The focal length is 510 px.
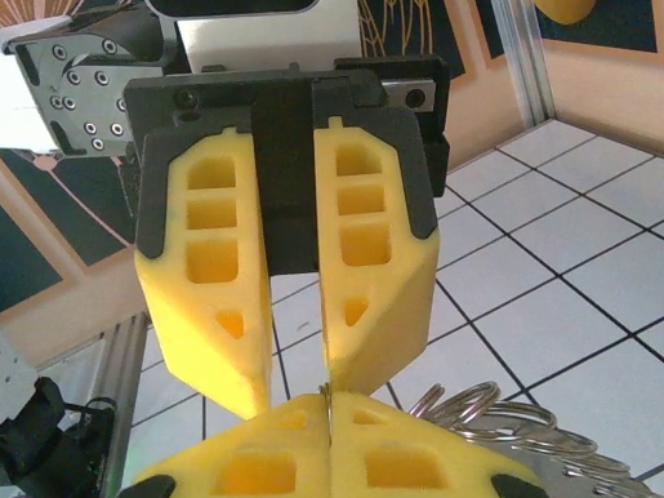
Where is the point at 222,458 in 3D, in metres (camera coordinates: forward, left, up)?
(0.070, 0.015, -0.028)

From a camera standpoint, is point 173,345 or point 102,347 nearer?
point 173,345

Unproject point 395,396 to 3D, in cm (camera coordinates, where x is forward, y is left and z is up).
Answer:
(47.9, -5.8, -13.7)

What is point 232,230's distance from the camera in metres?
0.107

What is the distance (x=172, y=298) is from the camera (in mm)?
99

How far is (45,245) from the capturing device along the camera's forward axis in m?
0.751

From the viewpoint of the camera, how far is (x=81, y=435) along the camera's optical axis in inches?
23.51

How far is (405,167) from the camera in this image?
0.117 m

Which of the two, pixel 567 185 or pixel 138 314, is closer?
pixel 567 185

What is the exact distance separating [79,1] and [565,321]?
0.672 meters

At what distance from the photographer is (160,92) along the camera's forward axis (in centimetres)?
13.3

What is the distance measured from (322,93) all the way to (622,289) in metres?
0.437

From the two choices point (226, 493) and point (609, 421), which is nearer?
point (226, 493)

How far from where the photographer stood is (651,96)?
596 millimetres

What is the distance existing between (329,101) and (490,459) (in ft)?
0.301

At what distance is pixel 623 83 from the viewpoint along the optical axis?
63.0cm

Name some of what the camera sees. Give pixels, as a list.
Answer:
- keyring [529,436]

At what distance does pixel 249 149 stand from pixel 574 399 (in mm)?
380
